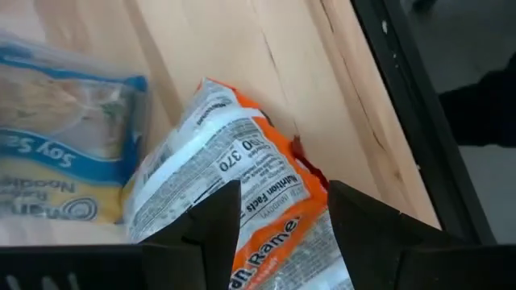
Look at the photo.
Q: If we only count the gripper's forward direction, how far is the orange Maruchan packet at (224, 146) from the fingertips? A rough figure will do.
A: Approx. 3 cm
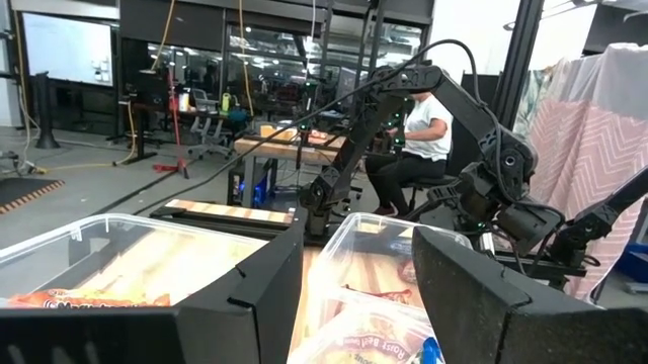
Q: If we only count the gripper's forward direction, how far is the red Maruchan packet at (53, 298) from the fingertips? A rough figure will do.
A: Approx. 12 cm
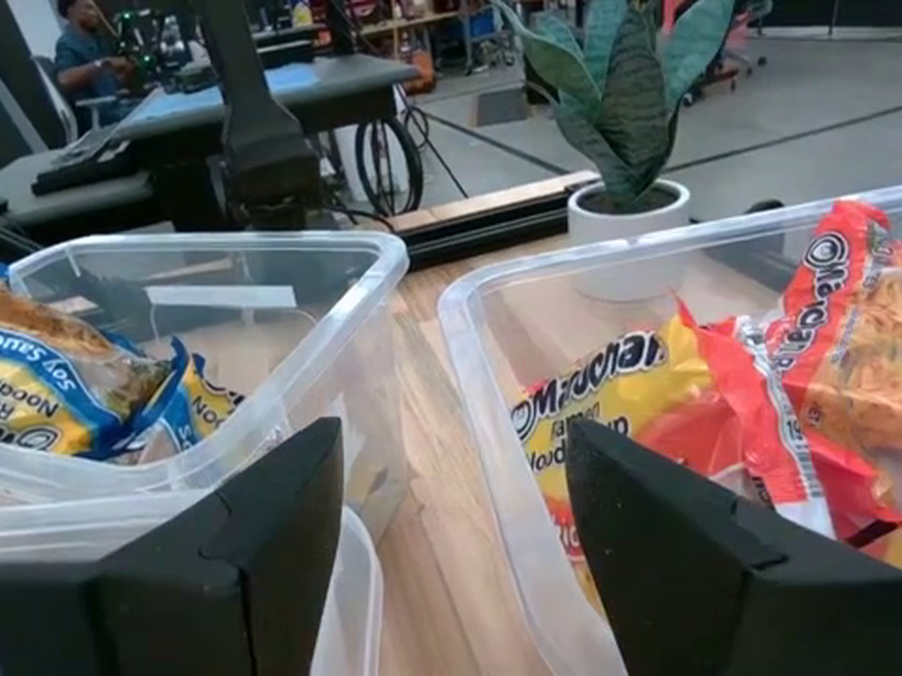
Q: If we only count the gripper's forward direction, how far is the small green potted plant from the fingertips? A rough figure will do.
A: Approx. 36 cm
